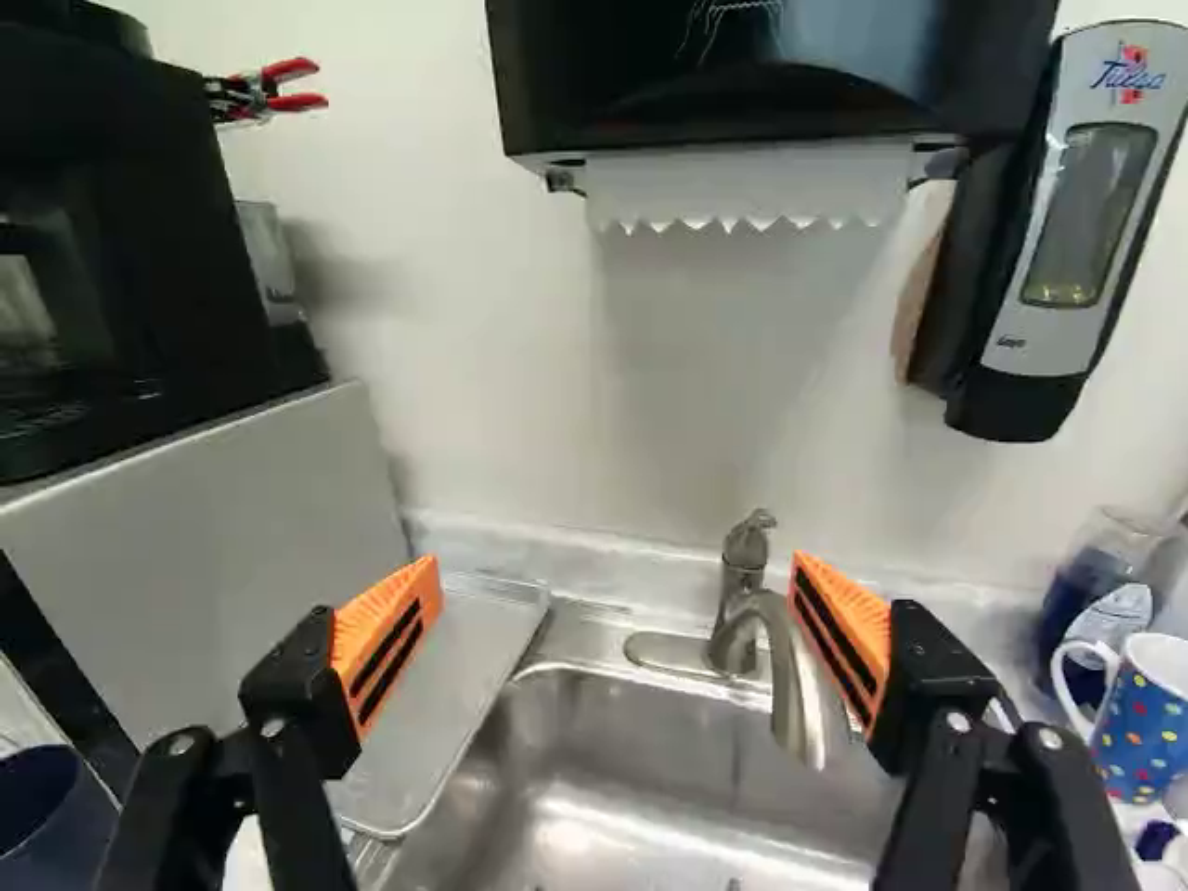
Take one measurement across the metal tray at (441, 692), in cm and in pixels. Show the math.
Real span: about 32.0 cm
Edges: (364, 832), (504, 579)
Span in pixels = sqrt((504 - 364)^2 + (832 - 579)^2) = 289 px
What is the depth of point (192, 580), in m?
0.384
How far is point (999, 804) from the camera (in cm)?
10.4
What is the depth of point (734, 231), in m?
0.449
